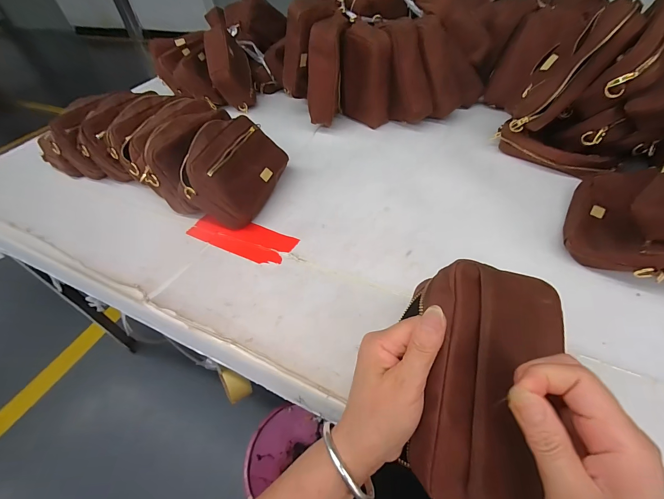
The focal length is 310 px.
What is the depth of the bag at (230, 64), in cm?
83.6
